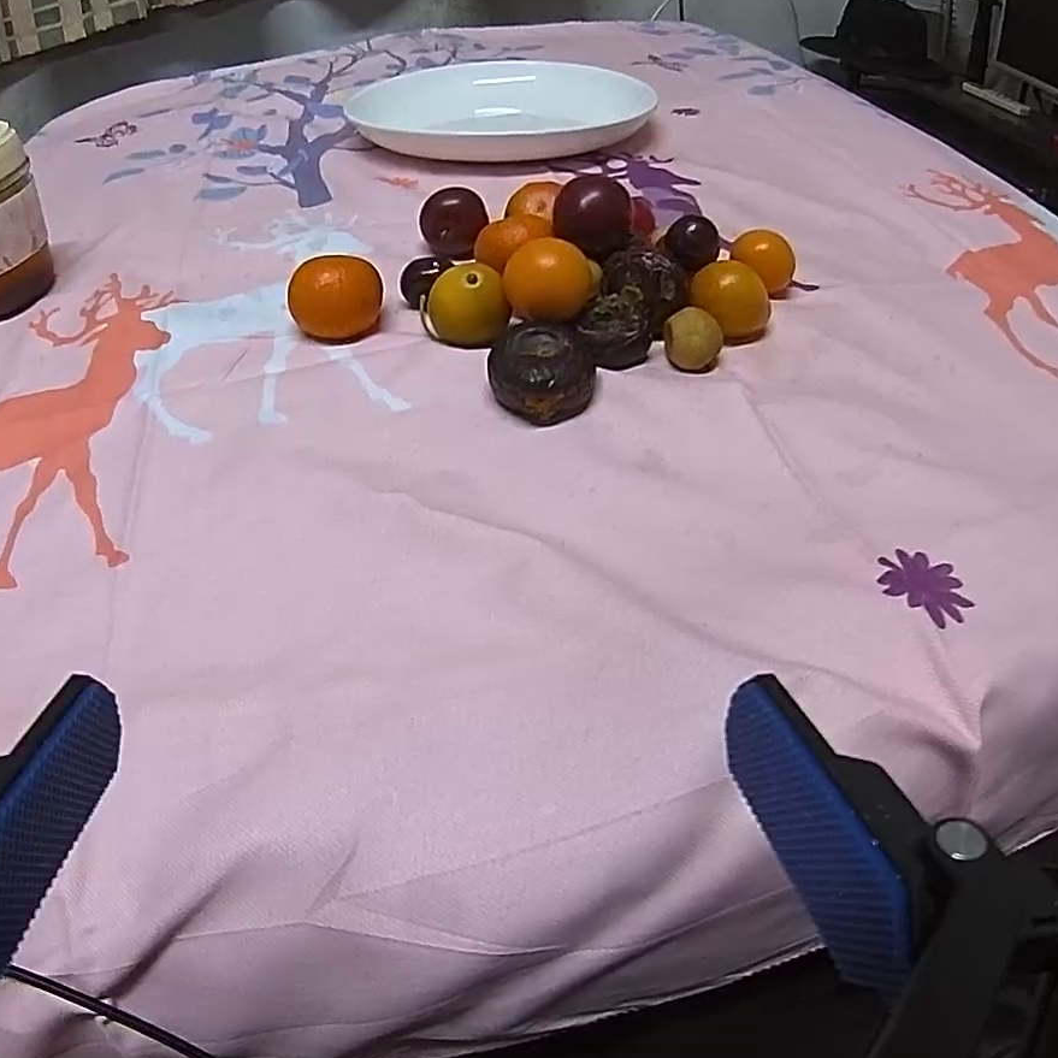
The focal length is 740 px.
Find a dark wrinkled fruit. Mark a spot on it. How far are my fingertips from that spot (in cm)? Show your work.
Where the fingertips would meet: pixel (418, 671), depth ≈ 13.1 cm
Dark wrinkled fruit: pixel (539, 361), depth ≈ 28.5 cm
Forward = object depth − fingertip depth = 28.5 − 13.1 = 15.4 cm
Right of the fingertips ≈ 4.7 cm
Down from the fingertips ≈ -8.1 cm
Distance = √(forward² + right² + down²) = √(15.4² + 4.7² + (-8.1)²) = 18.0 cm
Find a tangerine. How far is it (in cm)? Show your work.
Location: (332, 291)
Opposite edges: (287, 297), (382, 297)
Span in pixels = 382 − 287 = 95 px
Real span ≈ 4.5 cm
Depth = focal length × real span ÷ span in pixels = 740 × 4.5 ÷ 95 = 35.1 cm
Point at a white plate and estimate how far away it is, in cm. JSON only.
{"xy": [486, 112], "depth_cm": 59.9}
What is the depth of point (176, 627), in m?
0.23
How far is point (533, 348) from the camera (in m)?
0.29
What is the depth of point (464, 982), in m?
0.15
